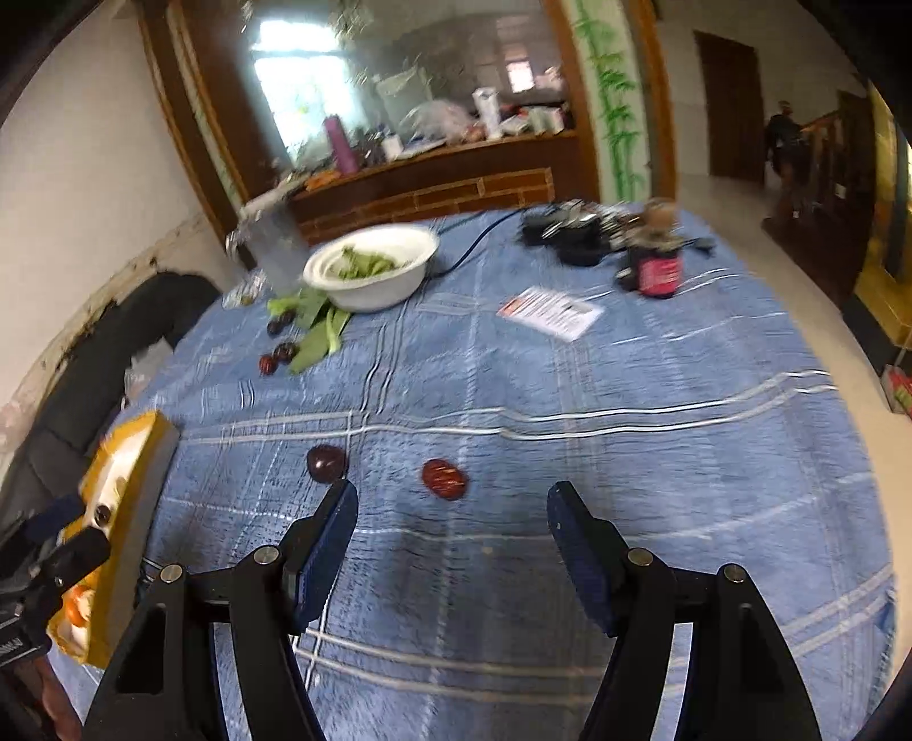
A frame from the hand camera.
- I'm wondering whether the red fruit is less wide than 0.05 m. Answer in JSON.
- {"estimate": true}
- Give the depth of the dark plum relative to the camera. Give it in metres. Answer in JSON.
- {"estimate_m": 0.215}
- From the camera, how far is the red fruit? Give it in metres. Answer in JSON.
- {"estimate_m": 0.192}
